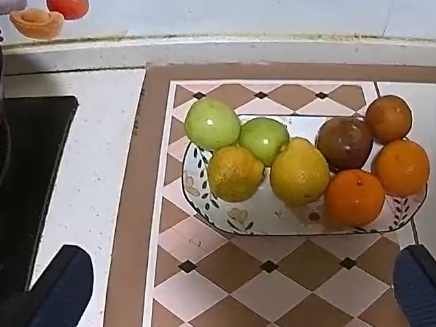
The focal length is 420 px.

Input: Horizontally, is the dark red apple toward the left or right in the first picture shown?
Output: right
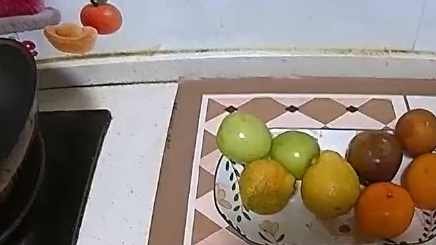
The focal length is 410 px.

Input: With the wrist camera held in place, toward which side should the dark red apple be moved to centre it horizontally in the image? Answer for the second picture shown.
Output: left
